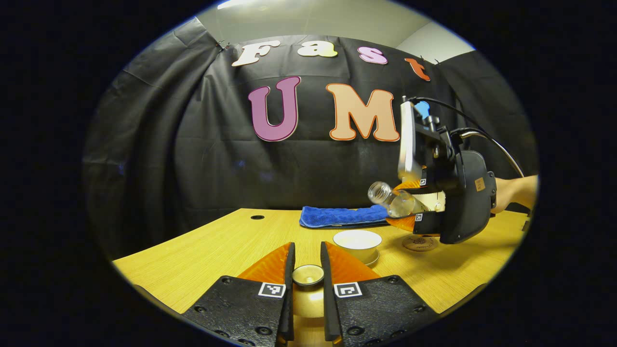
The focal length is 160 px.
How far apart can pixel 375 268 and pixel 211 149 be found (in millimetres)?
785

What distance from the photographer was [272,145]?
661 mm

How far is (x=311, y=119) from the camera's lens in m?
0.630

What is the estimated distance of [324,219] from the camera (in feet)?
1.500

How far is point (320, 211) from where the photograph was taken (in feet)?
1.885

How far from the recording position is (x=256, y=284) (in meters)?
0.058

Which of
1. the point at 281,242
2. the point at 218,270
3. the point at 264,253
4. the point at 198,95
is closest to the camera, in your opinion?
the point at 218,270

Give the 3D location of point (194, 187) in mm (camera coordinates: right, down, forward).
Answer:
(-545, 55, 569)

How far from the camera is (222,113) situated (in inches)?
24.57

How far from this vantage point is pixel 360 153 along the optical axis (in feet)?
2.118

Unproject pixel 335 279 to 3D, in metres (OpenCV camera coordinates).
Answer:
(0.014, 0.066, 0.070)

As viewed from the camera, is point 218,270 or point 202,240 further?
point 202,240

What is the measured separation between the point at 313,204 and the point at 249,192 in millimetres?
306

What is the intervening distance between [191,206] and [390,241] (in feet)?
2.628

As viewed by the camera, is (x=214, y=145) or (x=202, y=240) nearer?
(x=202, y=240)

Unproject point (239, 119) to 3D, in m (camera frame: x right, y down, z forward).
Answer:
(-0.347, -0.311, 0.648)

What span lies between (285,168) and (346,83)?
1.808 feet

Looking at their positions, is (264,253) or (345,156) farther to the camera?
(345,156)

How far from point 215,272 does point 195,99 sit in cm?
82.5

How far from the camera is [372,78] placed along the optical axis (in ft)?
1.996

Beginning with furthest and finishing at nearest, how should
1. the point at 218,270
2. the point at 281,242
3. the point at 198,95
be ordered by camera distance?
1. the point at 198,95
2. the point at 281,242
3. the point at 218,270

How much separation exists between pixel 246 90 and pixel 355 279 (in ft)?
2.855

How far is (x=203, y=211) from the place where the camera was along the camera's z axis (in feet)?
1.963
